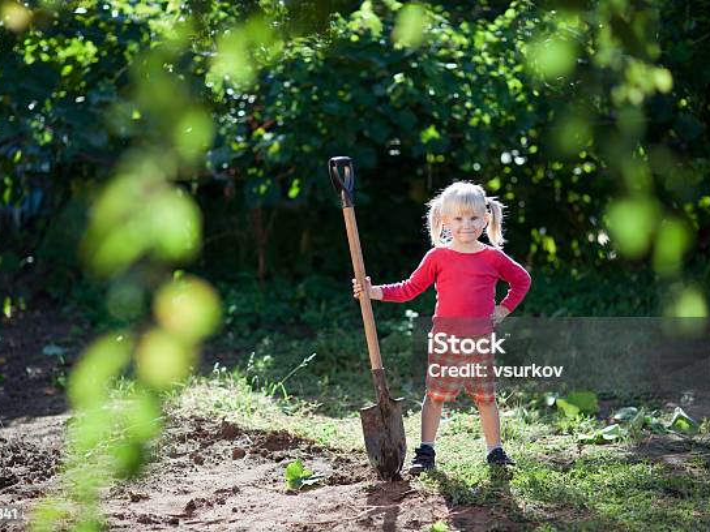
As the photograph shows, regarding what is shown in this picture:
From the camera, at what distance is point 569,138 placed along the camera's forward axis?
1326 centimetres

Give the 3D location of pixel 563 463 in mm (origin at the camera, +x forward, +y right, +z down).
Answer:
(7712, 726, 690)

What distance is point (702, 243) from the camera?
13.9 m

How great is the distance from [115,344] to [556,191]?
140 inches

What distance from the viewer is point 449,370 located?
7.57 m

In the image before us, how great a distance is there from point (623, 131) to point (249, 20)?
2.84 metres

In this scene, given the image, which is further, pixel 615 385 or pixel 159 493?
pixel 615 385

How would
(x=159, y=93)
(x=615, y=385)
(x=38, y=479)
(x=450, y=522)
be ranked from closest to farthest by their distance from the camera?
(x=450, y=522)
(x=38, y=479)
(x=615, y=385)
(x=159, y=93)

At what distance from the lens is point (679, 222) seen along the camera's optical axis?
13.6m

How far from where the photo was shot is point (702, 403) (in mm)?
9705

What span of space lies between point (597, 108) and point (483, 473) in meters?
5.96

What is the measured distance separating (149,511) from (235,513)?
1.04ft

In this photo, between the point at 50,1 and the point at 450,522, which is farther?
the point at 50,1

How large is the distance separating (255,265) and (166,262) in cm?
78

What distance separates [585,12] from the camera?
38.8ft

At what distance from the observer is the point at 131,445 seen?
28.2 ft

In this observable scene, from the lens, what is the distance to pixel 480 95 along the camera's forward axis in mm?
12372

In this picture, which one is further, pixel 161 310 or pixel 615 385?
pixel 161 310

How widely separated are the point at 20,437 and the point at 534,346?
3435 mm

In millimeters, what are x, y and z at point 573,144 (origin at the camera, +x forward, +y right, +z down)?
(13314, 1317, -735)

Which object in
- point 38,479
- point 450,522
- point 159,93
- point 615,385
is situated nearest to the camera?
point 450,522

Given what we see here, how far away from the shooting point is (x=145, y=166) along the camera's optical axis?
13929 millimetres

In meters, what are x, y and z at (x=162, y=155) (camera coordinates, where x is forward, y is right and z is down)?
(13.69, -1.19, -0.68)
